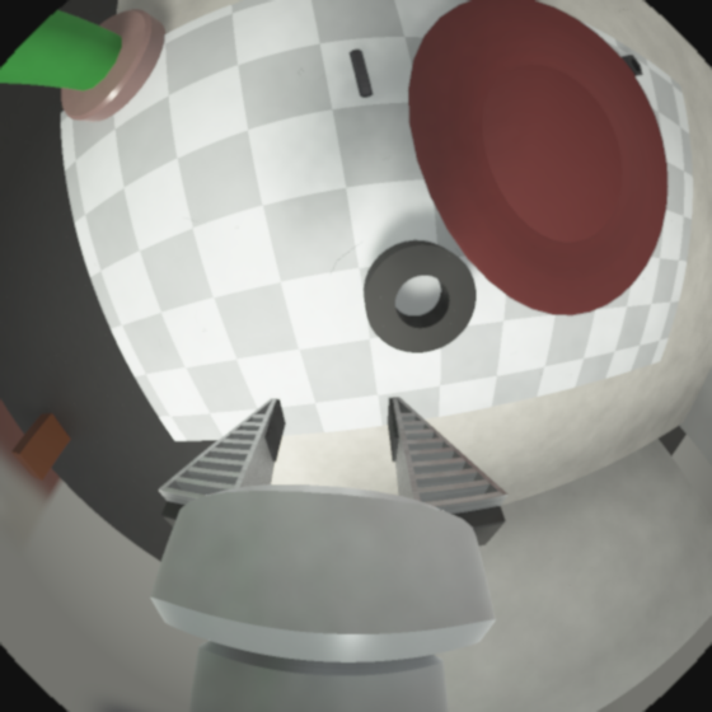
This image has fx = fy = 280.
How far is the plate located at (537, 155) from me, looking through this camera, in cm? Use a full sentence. By my estimate, the plate located at (537, 155) is 11.8 cm from the camera.
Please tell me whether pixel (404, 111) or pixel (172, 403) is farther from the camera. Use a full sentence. Of pixel (404, 111) and pixel (172, 403), the more distant from the viewpoint is pixel (172, 403).
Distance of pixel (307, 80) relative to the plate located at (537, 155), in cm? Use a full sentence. The segment joining the plate located at (537, 155) and pixel (307, 80) has a length of 14.2 cm.
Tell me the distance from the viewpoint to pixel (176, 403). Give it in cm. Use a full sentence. The camera sees pixel (176, 403) at a depth of 21.7 cm.
